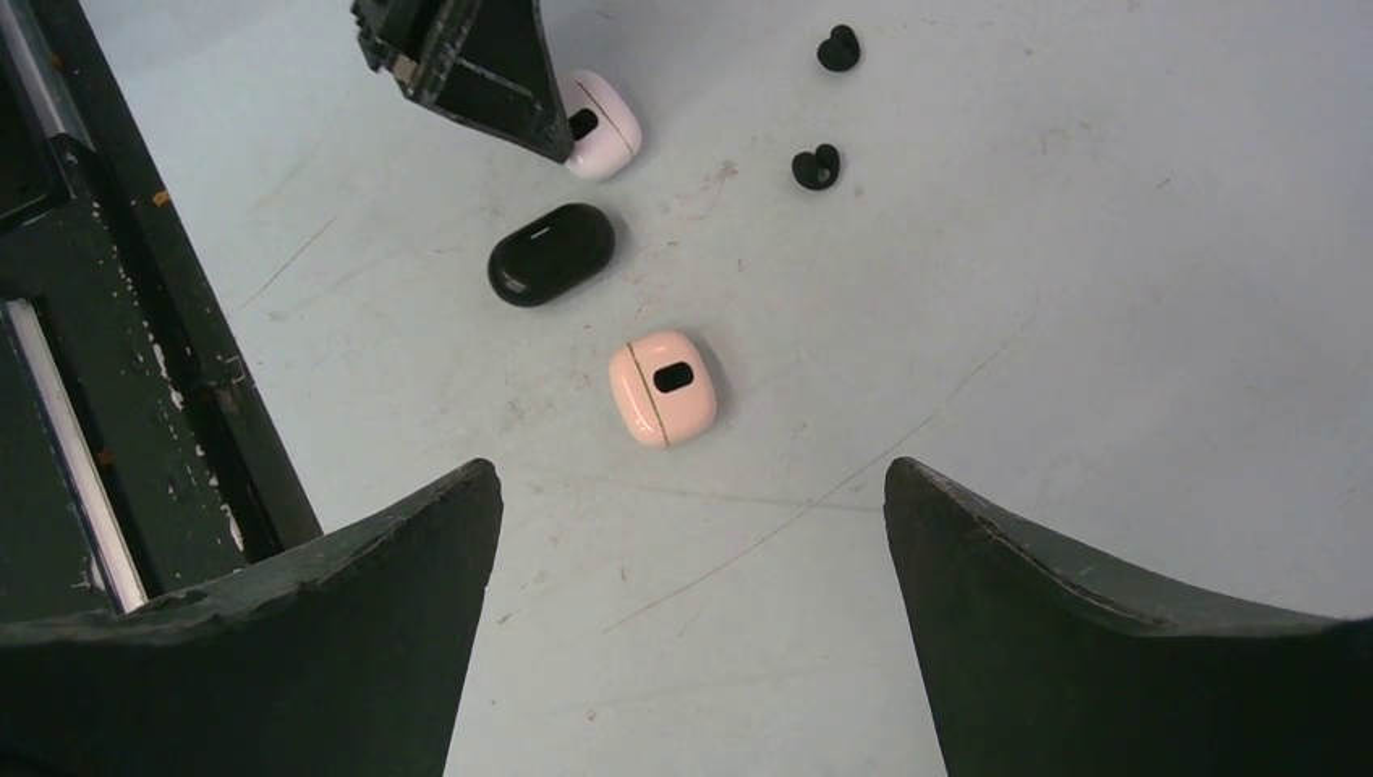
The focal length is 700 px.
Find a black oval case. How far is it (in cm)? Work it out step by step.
Pixel: (551, 254)
Edges: (494, 287), (610, 221)
Span in the image = √((610 - 494)² + (287 - 221)²) = 133 px
Real span ≈ 6.5 cm
Distance = focal length · real span / span in the image = 700 · 6.5 / 133 = 34.2 cm
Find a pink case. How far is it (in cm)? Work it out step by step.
Pixel: (659, 379)
Edges: (640, 340), (685, 439)
Span in the image = √((685 - 640)² + (439 - 340)²) = 109 px
Real span ≈ 5.1 cm
Distance = focal length · real span / span in the image = 700 · 5.1 / 109 = 32.8 cm
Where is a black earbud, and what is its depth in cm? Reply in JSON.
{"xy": [813, 162], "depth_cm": 36.3}
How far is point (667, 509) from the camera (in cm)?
33.2
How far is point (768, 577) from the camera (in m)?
0.32
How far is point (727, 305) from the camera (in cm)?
35.6
